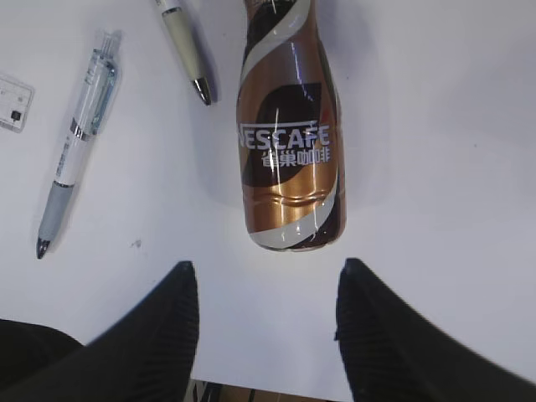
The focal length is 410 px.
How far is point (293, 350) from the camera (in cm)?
29.5
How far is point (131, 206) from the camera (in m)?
0.269
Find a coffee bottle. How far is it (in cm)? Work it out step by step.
Location: (289, 134)
Endpoints: (237, 128), (339, 120)
Apparent span = √((339 − 237)² + (128 − 120)²) = 102 px
Real span ≈ 5.3 cm
Depth = focal length × real span ÷ apparent span = 410 × 5.3 ÷ 102 = 21.3 cm
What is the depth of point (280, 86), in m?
0.199
